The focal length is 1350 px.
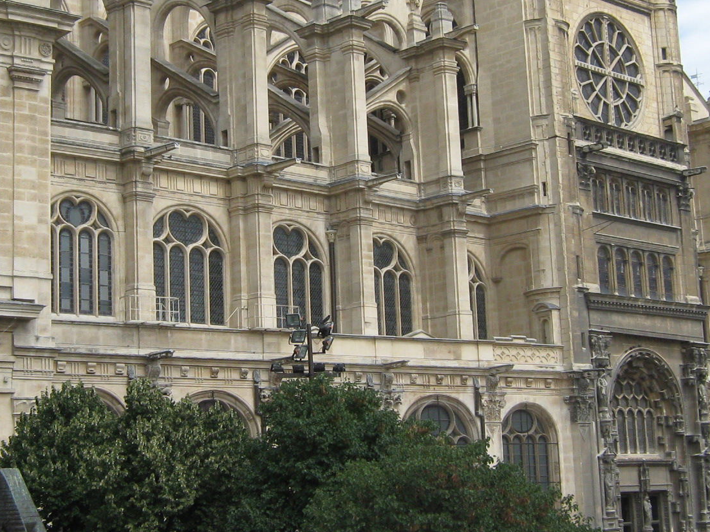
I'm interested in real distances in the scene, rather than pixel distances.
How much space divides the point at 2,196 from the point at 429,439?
10.1 metres

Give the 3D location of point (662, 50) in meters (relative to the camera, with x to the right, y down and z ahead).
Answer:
(11.25, -7.90, 49.81)

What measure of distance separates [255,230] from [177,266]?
225 centimetres

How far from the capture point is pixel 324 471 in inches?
891

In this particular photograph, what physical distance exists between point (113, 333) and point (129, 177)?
4.99 metres

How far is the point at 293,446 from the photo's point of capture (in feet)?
75.2

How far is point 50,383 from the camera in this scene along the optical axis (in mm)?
26864

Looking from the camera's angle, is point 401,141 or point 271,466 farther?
point 401,141

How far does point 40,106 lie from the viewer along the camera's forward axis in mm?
27380

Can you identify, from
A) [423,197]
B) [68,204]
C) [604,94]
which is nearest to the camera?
[68,204]

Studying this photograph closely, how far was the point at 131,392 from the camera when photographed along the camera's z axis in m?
23.9

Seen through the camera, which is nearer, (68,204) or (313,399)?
(313,399)

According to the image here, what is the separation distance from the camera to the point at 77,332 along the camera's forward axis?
92.2ft

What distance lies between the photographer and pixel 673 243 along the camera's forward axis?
46.4 metres

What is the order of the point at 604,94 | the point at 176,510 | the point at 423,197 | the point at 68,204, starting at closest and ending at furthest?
the point at 176,510 → the point at 68,204 → the point at 423,197 → the point at 604,94

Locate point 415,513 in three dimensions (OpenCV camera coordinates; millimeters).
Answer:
(865, 3559, 19747)

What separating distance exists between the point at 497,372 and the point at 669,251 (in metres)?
11.5

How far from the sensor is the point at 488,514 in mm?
20059

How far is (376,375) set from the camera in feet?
111

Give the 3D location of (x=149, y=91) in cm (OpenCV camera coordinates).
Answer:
(-503, -428, 3267)

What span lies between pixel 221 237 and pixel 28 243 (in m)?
8.53

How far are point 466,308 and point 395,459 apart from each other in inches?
710

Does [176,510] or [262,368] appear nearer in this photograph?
[176,510]
